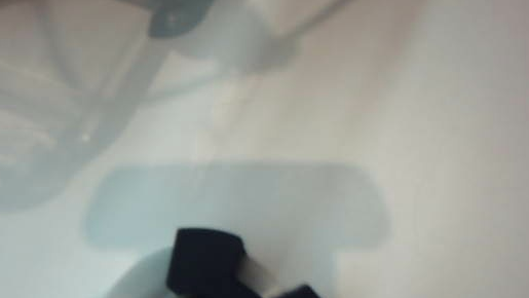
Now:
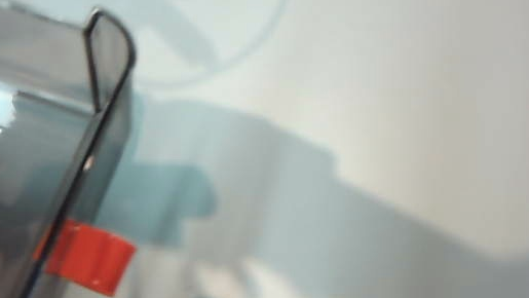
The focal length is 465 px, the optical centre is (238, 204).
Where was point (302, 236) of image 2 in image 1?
out of view
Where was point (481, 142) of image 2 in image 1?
out of view
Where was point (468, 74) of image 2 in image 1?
out of view
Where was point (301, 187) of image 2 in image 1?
out of view
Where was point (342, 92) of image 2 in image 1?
out of view
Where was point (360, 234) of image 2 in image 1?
out of view
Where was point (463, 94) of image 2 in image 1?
out of view
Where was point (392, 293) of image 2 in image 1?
out of view
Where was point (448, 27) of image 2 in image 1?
out of view
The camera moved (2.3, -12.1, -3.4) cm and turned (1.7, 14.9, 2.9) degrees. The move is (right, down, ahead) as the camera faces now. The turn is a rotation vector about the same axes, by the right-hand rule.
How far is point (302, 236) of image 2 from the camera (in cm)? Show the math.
Same point in image 1: out of view, so can't triangulate
Depth ≈ 22.7 cm
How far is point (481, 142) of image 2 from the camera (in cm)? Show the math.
Same point in image 1: out of view, so can't triangulate
Depth ≈ 27.4 cm
